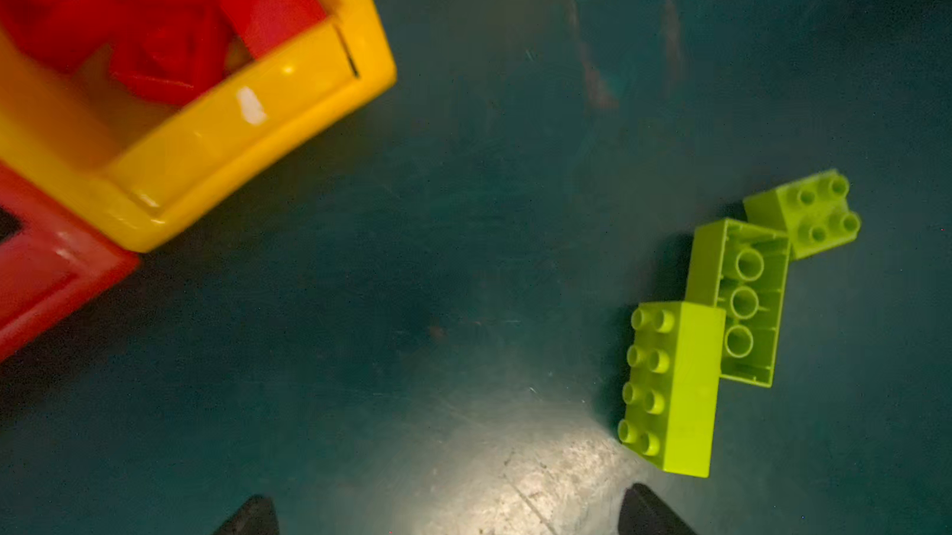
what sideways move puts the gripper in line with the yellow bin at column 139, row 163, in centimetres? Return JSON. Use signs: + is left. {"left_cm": 10.0}
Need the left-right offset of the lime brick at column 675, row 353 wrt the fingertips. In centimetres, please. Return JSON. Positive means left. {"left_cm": -9.6}
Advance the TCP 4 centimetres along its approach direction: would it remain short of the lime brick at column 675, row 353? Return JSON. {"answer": true}
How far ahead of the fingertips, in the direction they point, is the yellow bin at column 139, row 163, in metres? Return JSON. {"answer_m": 0.067}
